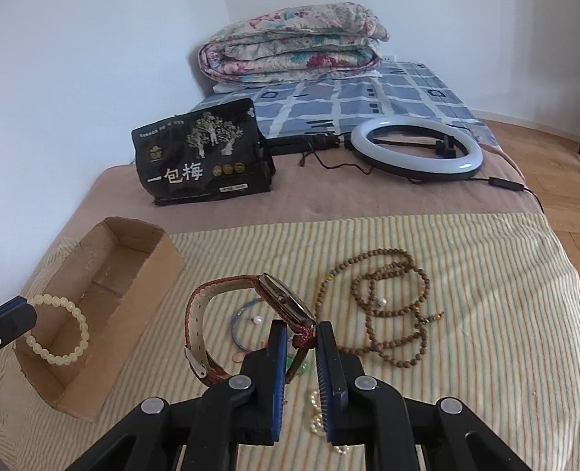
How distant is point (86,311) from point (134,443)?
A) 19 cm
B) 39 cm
B

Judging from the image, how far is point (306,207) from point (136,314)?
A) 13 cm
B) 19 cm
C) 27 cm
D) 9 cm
C

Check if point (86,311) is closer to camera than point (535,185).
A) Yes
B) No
A

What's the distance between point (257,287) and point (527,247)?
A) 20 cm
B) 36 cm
B

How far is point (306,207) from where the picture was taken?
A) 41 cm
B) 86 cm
A

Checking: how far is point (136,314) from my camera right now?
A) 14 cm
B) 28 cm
B

